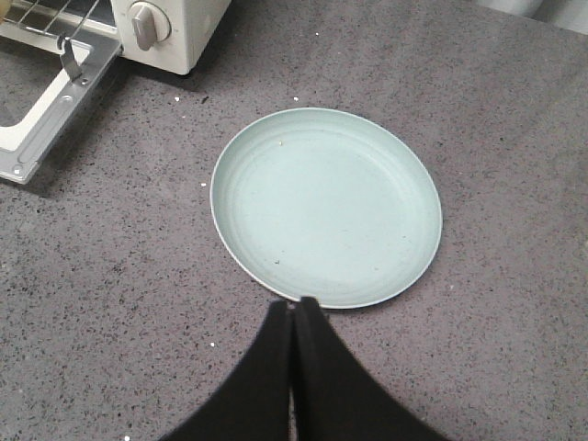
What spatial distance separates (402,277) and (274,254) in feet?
0.352

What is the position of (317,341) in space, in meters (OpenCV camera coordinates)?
(0.004, 0.026, 0.091)

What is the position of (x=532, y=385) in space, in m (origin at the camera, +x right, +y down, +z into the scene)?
(0.184, 0.137, 0.355)

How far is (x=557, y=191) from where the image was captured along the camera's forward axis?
1.535ft

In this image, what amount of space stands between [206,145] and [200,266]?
12.5cm

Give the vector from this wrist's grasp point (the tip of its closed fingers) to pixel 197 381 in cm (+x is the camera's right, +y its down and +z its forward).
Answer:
(-7.1, 8.8, 20.1)

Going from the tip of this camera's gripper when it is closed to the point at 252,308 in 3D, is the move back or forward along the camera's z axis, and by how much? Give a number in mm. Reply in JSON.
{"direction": "forward", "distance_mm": 234}

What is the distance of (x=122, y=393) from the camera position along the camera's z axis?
307 millimetres

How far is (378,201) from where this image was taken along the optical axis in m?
0.418

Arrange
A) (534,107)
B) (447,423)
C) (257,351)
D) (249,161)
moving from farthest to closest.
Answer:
(534,107)
(249,161)
(447,423)
(257,351)

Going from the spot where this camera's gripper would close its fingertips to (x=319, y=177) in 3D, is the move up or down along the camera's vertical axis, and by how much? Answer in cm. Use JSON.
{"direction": "up", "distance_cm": 6.3}

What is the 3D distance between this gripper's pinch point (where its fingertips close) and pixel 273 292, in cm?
24.6

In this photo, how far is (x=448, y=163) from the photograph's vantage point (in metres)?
0.465

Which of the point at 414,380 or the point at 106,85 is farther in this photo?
the point at 106,85

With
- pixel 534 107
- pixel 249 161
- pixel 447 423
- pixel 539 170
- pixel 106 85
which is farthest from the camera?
pixel 534 107

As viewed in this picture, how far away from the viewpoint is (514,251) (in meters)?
0.419

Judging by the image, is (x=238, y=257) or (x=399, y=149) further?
(x=399, y=149)

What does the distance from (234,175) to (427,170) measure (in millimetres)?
195

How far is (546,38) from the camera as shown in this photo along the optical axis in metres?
0.611

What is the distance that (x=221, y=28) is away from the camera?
0.516 meters

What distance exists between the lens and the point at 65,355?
313mm

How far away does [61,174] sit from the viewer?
386mm

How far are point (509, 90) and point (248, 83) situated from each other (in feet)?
1.022

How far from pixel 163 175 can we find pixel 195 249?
0.079 metres

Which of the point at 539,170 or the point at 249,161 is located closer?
the point at 249,161

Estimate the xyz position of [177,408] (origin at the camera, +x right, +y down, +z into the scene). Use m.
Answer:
(-0.081, 0.134, 0.307)

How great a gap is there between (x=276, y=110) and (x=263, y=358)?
1.319 feet
